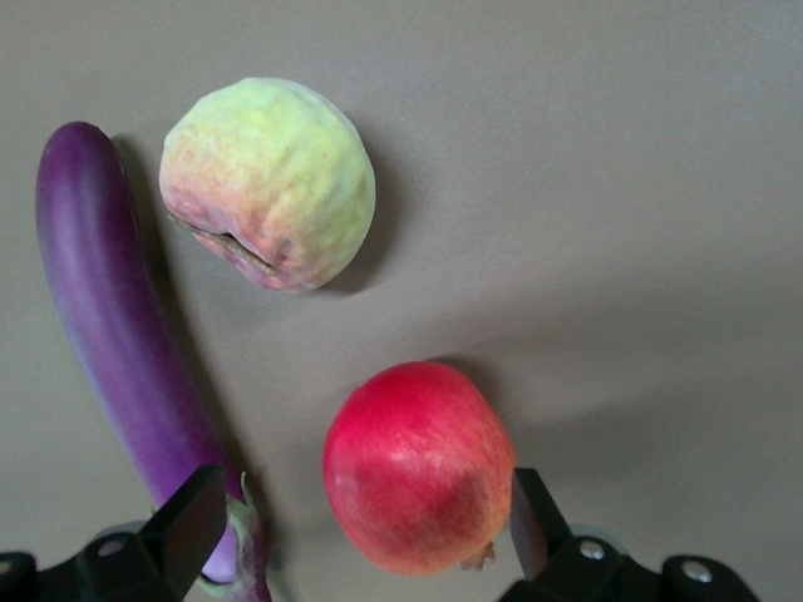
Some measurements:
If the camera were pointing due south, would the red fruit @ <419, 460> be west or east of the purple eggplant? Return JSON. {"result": "west"}
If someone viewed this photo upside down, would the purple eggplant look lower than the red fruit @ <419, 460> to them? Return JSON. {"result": "yes"}
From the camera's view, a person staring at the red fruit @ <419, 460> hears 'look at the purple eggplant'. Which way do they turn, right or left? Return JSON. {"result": "left"}
